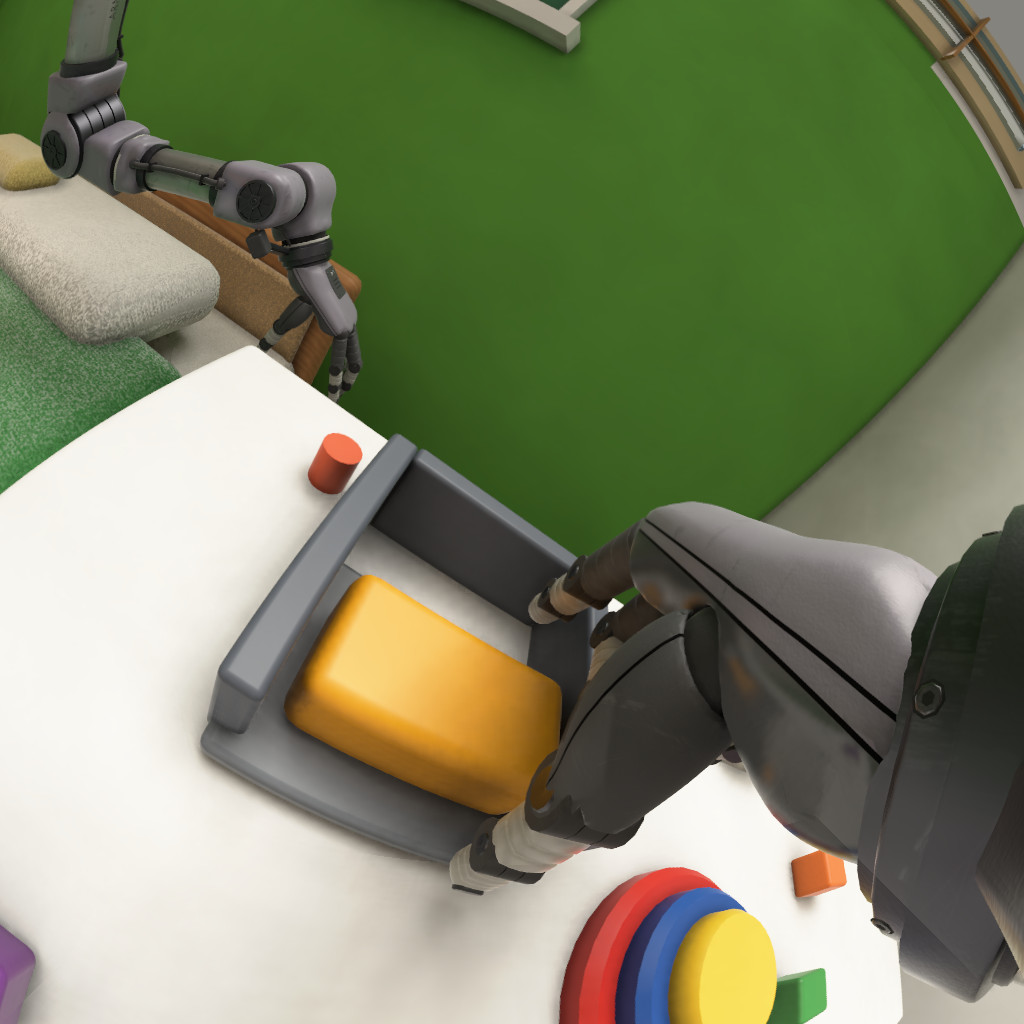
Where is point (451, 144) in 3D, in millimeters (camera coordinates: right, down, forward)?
(-144, -874, 812)

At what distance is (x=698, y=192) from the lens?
31.68 inches

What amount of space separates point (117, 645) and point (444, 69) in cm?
124.9

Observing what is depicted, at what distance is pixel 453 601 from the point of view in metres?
0.226

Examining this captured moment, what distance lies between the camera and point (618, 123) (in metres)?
0.740

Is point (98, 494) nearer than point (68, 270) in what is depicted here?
Yes

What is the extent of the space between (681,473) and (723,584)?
1241 mm

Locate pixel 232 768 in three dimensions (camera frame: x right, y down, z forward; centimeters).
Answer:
(-8.6, 7.9, 10.3)

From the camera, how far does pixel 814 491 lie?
1.116m

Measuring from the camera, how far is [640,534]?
0.387 ft

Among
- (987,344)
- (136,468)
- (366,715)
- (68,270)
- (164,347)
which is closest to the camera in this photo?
(366,715)

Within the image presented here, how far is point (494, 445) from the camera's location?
4.108 ft

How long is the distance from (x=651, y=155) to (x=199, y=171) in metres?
0.941

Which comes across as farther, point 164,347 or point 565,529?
point 565,529

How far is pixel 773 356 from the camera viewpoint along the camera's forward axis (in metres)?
0.993

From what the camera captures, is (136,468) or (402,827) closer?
(402,827)

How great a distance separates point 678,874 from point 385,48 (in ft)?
4.838

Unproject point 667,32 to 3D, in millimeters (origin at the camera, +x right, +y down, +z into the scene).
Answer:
(364, -1123, 569)

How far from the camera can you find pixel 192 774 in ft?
0.322

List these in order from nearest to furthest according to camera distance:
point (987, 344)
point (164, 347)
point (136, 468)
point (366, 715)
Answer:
point (366, 715) → point (136, 468) → point (164, 347) → point (987, 344)

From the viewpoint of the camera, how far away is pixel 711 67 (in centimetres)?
60.5

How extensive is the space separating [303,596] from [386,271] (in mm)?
1129

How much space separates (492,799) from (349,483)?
17.2cm
